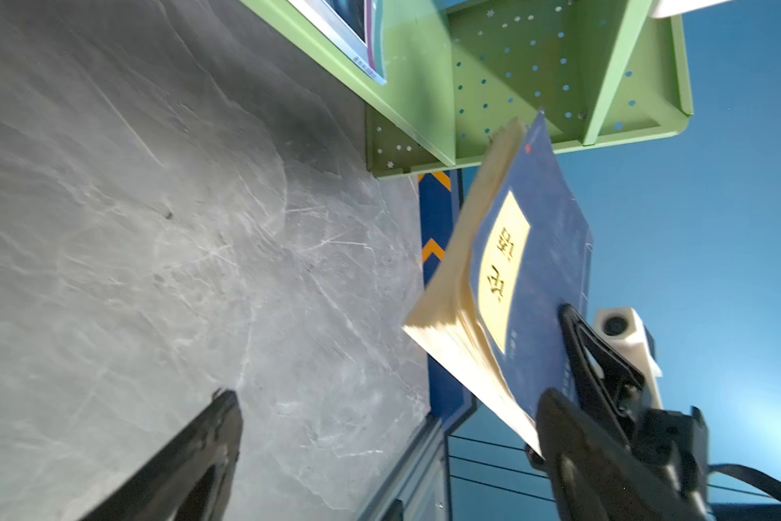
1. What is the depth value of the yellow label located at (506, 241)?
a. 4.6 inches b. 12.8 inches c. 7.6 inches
c.
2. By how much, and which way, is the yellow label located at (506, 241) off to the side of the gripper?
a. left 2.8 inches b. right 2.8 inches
b.
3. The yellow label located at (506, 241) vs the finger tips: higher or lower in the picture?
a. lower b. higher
b.
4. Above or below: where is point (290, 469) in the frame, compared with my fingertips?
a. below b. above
a.
